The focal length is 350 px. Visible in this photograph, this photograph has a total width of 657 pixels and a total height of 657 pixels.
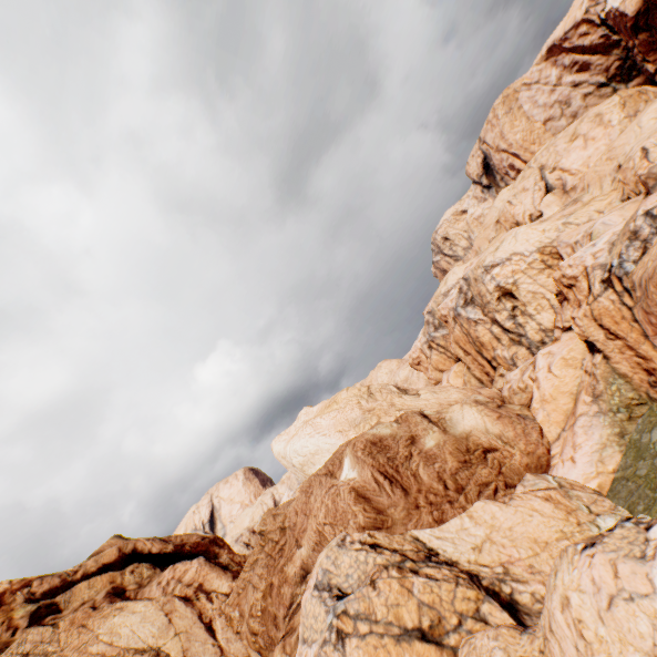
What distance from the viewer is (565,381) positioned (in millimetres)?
27621

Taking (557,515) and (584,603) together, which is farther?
(557,515)

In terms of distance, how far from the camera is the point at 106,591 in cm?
2545

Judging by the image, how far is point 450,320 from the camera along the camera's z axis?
54675 mm

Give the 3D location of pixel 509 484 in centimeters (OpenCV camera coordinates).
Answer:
(1188, 1029, 2373)

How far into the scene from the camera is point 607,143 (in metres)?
43.4

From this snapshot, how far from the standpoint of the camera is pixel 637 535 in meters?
10.4

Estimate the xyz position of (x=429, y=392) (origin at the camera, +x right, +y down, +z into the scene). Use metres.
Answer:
(10.30, 6.59, 36.61)

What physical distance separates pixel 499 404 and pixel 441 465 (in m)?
10.9

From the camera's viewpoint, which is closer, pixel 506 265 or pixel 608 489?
pixel 608 489

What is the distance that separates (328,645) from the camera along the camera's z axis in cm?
1565

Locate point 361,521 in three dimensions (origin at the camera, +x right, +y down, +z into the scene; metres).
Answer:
(1.95, 11.41, 21.15)

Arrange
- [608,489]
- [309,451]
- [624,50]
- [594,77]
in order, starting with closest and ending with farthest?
[608,489], [309,451], [624,50], [594,77]

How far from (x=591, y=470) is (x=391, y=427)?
12.4 m

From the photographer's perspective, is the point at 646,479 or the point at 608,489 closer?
the point at 646,479

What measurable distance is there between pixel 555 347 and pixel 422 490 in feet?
55.6

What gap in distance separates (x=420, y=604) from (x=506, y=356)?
32.0 meters

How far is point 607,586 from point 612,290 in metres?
17.3

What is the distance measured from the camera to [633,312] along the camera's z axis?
20309 mm

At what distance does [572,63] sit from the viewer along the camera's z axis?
66189mm

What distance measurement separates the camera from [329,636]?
15910 millimetres

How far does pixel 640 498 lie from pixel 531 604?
7.92m

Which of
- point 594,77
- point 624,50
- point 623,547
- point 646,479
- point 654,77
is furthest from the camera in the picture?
point 594,77
